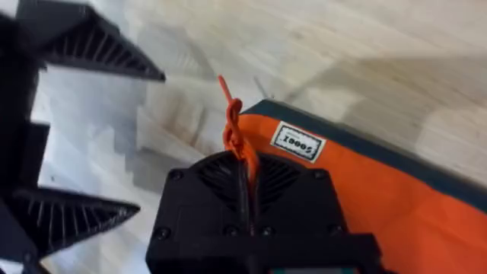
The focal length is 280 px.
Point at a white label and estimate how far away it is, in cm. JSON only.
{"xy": [293, 140], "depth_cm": 20.8}
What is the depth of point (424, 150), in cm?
21.7
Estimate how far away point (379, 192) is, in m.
0.207
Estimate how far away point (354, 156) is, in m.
0.206
